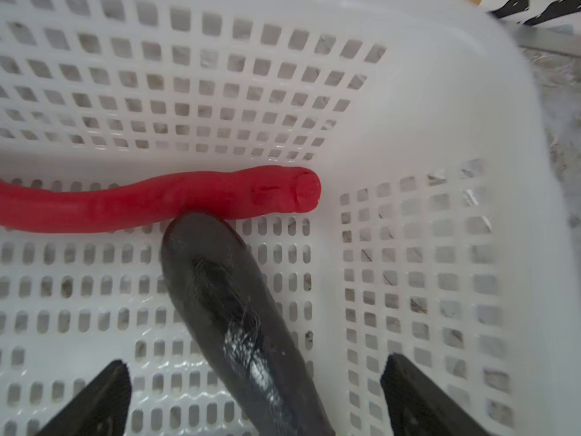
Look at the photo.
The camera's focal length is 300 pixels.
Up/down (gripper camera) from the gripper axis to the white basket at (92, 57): up
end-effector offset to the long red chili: right 0.2in, up 0.8in and forward 3.7in
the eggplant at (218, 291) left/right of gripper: left
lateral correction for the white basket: left
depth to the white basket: 4.5in
